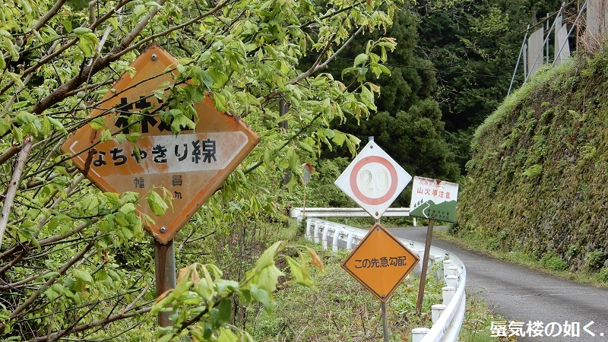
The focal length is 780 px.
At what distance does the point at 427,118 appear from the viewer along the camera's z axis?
39500 mm

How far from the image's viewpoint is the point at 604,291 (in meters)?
13.8

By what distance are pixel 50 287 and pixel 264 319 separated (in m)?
8.20

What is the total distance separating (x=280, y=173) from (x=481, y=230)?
57.5 ft

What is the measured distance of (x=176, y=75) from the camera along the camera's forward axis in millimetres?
3686

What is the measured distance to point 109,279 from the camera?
475 cm

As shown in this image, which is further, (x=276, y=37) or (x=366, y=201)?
(x=366, y=201)

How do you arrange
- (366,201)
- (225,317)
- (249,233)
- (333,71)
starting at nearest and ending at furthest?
(225,317) → (366,201) → (249,233) → (333,71)

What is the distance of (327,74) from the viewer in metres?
4.93

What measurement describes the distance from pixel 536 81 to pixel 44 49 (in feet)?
67.9

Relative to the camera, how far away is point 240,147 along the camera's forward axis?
390 centimetres

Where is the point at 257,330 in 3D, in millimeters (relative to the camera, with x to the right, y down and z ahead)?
(-682, 2335, 11406)

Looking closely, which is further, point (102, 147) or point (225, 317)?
point (102, 147)

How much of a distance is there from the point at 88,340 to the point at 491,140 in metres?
24.0

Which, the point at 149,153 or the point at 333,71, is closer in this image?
the point at 149,153

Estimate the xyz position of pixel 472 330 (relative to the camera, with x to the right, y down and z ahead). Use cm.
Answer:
(203, 193, 944)

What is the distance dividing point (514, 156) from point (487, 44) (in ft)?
82.9

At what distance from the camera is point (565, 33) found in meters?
24.4

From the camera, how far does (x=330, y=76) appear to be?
4.91m

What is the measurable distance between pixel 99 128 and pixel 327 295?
830cm

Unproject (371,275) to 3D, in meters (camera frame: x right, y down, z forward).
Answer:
(0.68, 1.06, 7.92)

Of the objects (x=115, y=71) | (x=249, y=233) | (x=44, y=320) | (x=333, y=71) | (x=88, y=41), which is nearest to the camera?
(x=88, y=41)

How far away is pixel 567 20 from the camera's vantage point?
25203 millimetres
